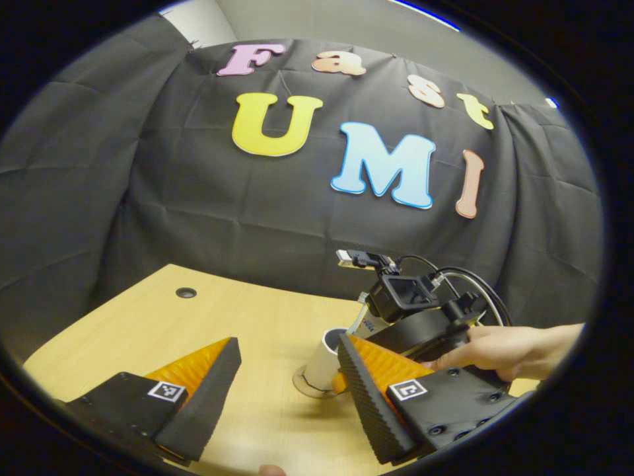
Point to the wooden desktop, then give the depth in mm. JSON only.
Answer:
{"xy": [237, 317], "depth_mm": 457}

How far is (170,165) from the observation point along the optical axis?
2.120 ft

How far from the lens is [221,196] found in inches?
27.11

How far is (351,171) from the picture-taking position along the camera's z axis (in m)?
0.711

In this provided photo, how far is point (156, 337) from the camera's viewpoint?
11.23 inches

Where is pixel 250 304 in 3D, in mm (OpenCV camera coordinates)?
(-181, 210, 540)

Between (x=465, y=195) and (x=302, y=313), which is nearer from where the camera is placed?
(x=302, y=313)

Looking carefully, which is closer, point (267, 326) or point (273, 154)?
point (267, 326)

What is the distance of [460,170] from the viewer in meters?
0.737

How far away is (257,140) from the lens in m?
0.677

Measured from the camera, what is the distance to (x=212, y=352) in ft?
0.339

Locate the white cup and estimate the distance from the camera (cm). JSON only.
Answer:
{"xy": [323, 362], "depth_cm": 26.4}

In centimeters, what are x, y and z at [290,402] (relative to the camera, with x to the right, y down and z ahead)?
(-2.9, 29.5, 23.5)

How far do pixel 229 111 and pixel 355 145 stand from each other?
51.1cm

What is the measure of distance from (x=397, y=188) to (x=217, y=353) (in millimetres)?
779

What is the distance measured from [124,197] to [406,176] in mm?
1196

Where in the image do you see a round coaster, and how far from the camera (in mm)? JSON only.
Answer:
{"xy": [300, 388], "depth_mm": 272}

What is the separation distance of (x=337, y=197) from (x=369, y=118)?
1.283 feet

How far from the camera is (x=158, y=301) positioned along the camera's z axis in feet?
1.326

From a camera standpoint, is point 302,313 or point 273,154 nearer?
point 302,313
